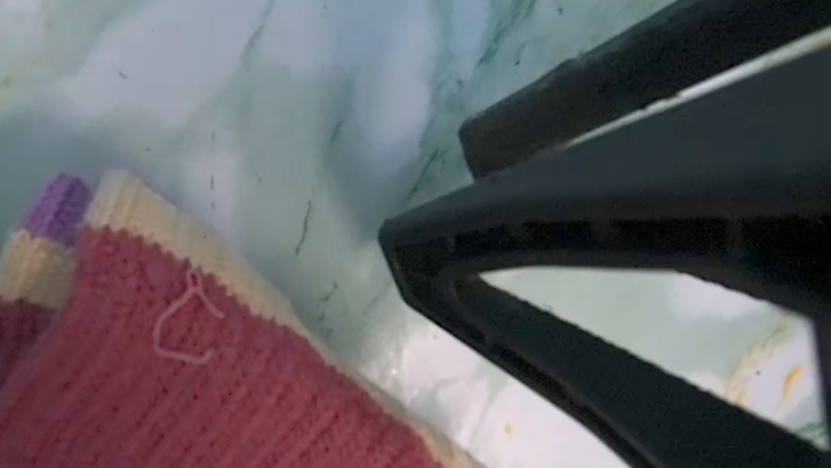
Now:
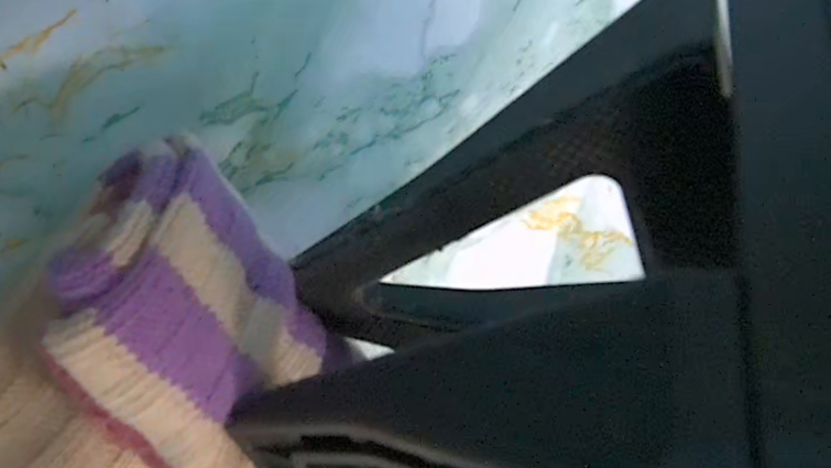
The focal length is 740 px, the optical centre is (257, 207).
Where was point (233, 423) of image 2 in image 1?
moved
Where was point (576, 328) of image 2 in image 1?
moved
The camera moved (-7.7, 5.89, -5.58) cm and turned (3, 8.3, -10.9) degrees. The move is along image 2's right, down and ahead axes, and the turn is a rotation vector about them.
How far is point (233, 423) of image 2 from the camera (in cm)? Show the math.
Same point in image 1: it moved, so can't triangulate
Estimated depth: about 11.2 cm
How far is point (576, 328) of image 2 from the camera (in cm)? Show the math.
Same point in image 1: it moved, so can't triangulate
Estimated depth: about 6.9 cm
